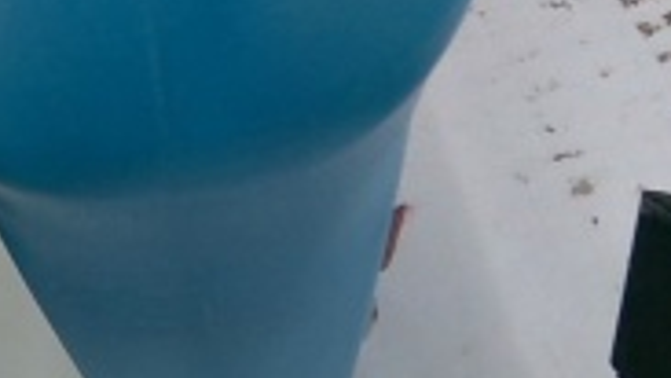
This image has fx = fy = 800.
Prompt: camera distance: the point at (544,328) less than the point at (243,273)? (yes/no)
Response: No

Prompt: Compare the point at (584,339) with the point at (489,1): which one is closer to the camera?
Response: The point at (584,339)

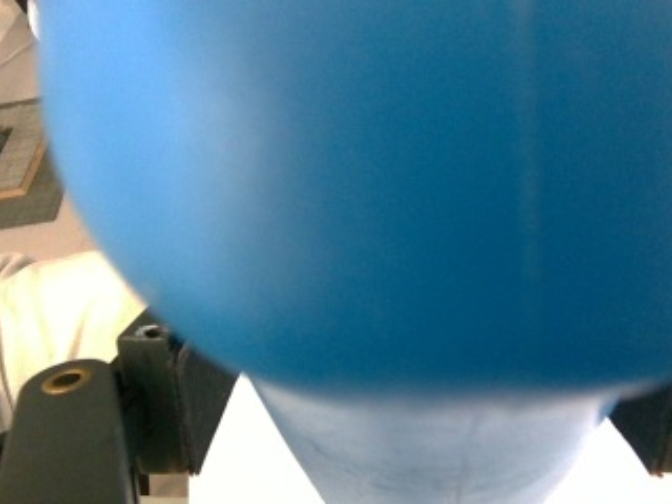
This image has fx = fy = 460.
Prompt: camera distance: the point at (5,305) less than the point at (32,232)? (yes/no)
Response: Yes

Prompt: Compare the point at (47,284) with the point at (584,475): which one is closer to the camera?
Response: The point at (584,475)

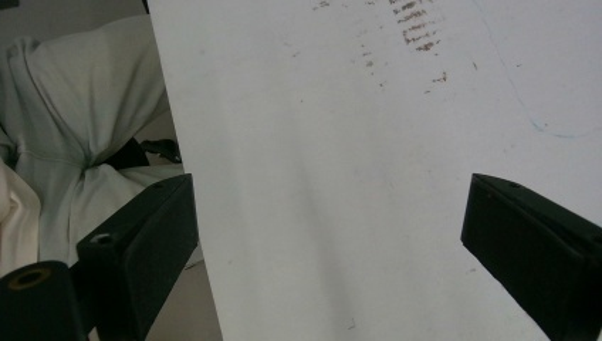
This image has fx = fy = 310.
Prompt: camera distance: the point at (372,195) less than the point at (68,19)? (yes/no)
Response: Yes

